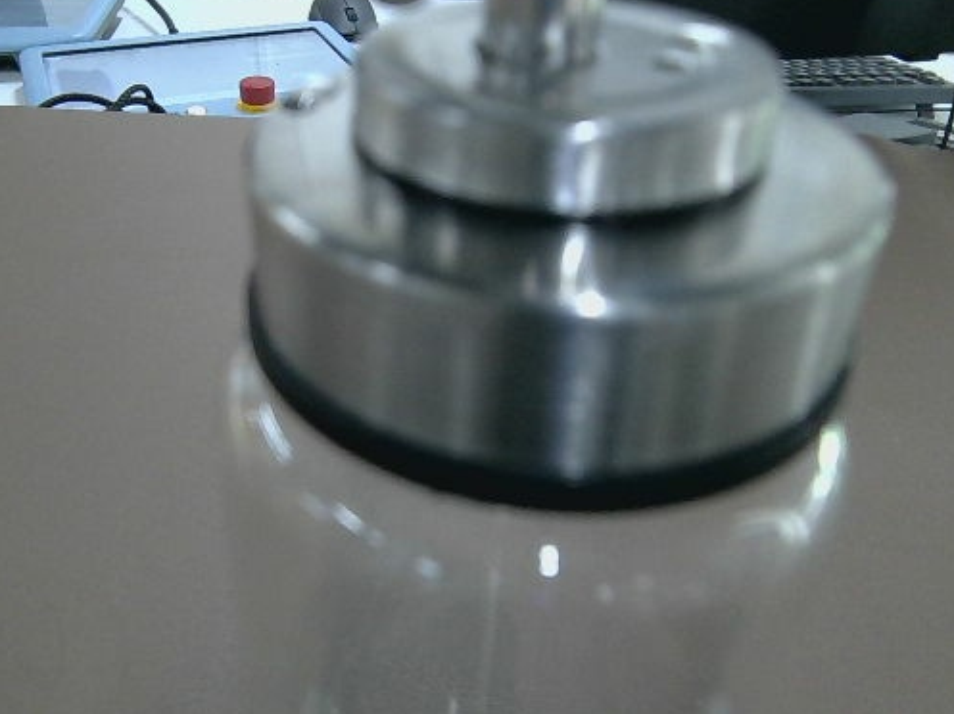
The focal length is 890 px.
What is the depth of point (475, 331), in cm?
25.8
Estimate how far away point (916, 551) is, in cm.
25.6
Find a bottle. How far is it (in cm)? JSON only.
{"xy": [565, 254], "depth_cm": 27.5}
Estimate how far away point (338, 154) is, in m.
0.34
